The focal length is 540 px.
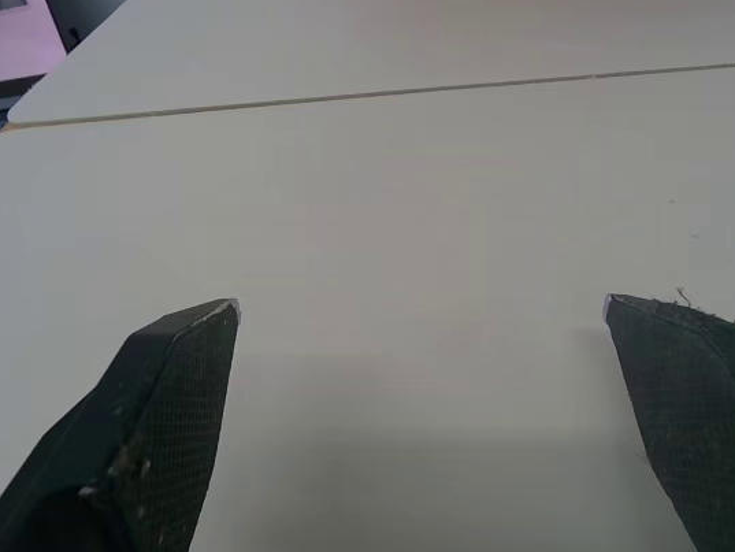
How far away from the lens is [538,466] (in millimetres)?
91

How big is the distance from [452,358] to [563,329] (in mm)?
24

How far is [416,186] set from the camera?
0.159 m

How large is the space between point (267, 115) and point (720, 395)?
0.179 m

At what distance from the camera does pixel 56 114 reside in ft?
0.811

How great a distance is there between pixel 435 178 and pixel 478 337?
6.1 cm

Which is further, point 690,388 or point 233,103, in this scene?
point 233,103

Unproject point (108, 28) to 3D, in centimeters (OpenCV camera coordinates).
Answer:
(-15.5, -14.9, 32.3)

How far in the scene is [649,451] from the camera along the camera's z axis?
80 millimetres

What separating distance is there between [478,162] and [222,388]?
0.109 m

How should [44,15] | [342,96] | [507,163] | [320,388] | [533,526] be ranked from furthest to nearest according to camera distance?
[44,15]
[342,96]
[507,163]
[320,388]
[533,526]

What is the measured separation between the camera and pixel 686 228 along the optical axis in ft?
0.414

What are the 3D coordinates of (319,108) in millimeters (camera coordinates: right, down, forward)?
(-18, -63, 202)

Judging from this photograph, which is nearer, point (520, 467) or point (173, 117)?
point (520, 467)

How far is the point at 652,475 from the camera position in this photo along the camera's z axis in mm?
84

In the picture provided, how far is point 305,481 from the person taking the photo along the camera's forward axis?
85 mm

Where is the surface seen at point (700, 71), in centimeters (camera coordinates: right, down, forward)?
(10.8, -6.6, 16.9)

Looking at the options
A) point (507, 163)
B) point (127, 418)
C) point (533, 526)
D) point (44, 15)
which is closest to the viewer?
point (127, 418)

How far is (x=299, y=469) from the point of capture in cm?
8.6

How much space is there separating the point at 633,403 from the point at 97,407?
78 mm

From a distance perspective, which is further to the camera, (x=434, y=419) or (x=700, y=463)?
(x=434, y=419)

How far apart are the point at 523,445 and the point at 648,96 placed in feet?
0.420

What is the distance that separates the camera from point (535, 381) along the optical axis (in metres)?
0.104
